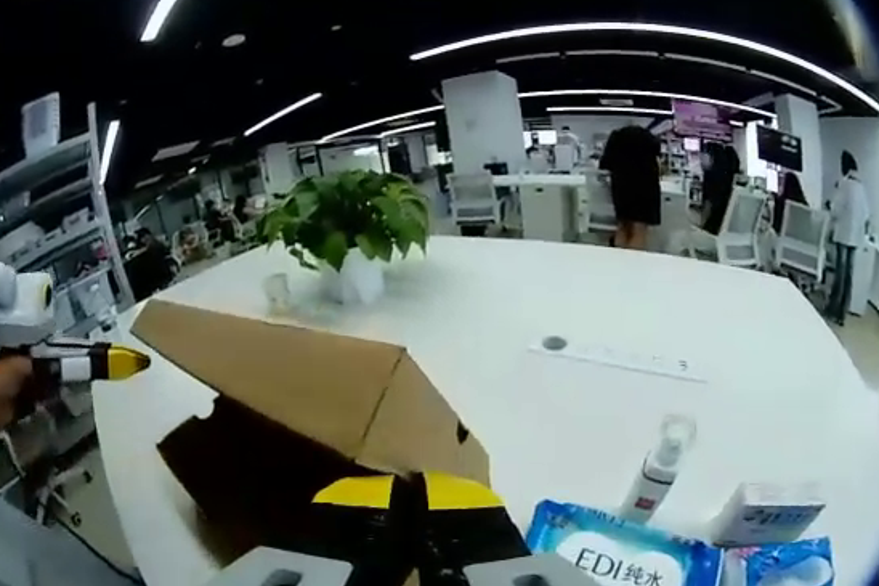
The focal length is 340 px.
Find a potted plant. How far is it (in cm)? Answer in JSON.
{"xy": [342, 220], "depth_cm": 64.7}
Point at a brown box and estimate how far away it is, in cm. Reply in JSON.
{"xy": [316, 408], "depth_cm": 9.9}
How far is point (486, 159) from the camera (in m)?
5.28
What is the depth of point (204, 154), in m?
5.16
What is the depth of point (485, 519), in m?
0.07
